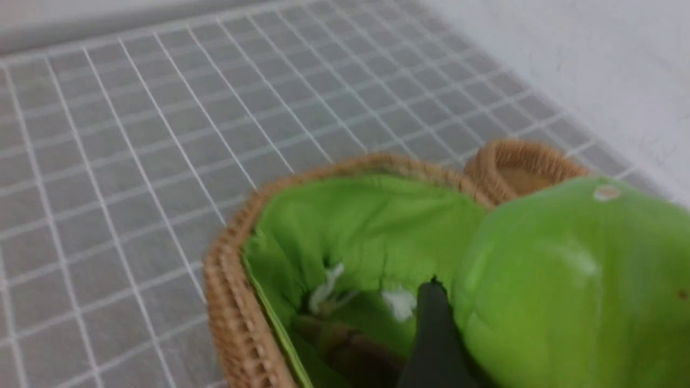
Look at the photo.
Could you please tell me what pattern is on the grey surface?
The grey surface has a grid of white lines.

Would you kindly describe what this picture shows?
A big, glossy green object is near a dark gripper finger above a fabric-lined wicker basket, with part of another woven item behind it.

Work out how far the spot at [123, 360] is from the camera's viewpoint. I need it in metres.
0.332

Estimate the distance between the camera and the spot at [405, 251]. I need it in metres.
0.328

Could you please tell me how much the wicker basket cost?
Sorry, the photo can't show its price.

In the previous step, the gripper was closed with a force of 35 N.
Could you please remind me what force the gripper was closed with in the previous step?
It was 35 N.

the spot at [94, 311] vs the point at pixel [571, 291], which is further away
spot at [94, 311]

